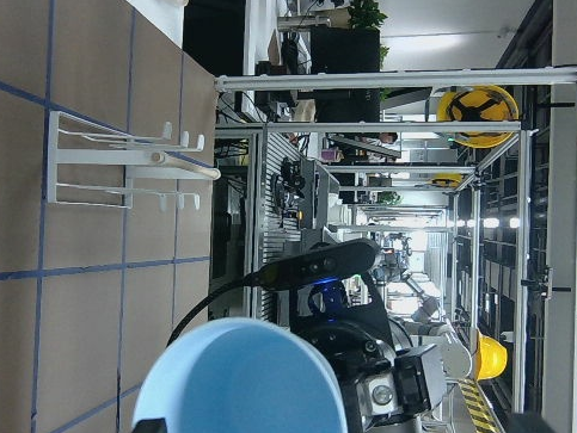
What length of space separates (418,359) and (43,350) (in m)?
0.654

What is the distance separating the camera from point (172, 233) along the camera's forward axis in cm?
122.9

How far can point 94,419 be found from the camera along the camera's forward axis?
925mm

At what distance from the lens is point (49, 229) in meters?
0.793

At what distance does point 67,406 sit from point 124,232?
0.314m

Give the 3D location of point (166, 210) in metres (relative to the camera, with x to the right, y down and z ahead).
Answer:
(-0.261, -0.013, 1.188)

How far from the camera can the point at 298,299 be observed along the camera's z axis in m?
0.366

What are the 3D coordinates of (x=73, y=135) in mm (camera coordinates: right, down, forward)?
(-326, -123, 846)

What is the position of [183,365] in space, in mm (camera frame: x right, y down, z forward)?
(-44, 62, 229)

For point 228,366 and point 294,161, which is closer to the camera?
point 228,366

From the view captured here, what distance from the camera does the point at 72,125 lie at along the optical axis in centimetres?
84.1

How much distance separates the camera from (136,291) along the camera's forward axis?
1065 mm

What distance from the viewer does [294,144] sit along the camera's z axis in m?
2.619

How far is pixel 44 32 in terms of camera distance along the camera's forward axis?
2.539 feet

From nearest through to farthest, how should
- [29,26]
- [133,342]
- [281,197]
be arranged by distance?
[29,26] → [133,342] → [281,197]

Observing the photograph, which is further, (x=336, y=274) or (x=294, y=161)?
(x=294, y=161)

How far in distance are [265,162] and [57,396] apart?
139.0cm

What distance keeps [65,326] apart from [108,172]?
268mm

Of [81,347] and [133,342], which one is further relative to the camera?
[133,342]

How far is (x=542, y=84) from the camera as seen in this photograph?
1.366 metres

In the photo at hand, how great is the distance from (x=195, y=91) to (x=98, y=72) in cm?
43.7

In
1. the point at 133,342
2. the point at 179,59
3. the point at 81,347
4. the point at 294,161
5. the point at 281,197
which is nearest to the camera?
the point at 81,347

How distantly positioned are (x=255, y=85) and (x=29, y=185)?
2.681 feet
